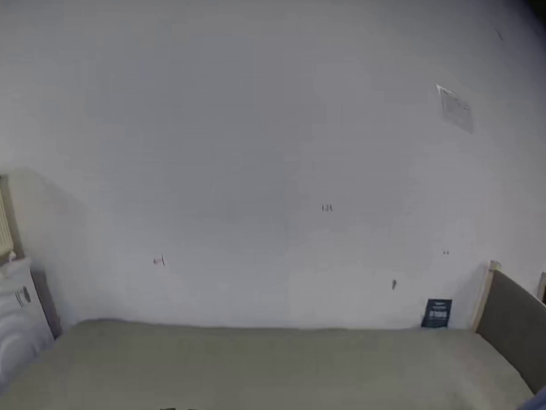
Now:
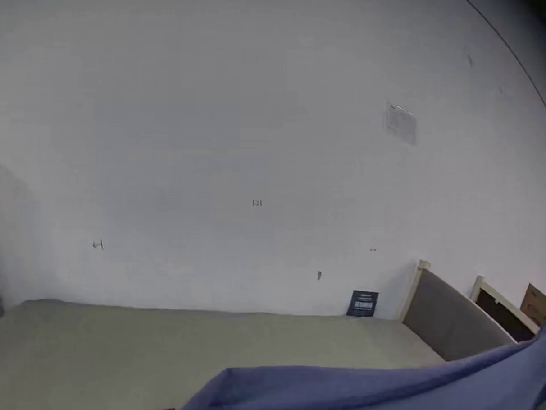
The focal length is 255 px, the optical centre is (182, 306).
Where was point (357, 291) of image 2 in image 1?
[431, 299]
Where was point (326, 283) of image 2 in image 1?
[400, 292]
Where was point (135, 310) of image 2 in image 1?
[200, 329]
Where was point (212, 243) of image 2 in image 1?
[281, 254]
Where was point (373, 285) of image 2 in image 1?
[446, 292]
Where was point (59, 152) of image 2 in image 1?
[110, 166]
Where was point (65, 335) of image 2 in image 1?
[126, 357]
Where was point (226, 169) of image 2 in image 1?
[290, 173]
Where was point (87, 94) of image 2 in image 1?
[132, 104]
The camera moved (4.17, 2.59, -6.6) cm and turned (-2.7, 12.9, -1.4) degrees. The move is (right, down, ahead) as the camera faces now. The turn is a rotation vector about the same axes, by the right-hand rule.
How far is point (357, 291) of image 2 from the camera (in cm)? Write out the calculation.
Same point in image 1: (431, 299)
Lens distortion: too large to triangulate
Depth ≈ 107.5 cm
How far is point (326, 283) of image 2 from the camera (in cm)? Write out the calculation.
Same point in image 1: (400, 292)
Lens distortion: too large to triangulate
Depth ≈ 106.6 cm
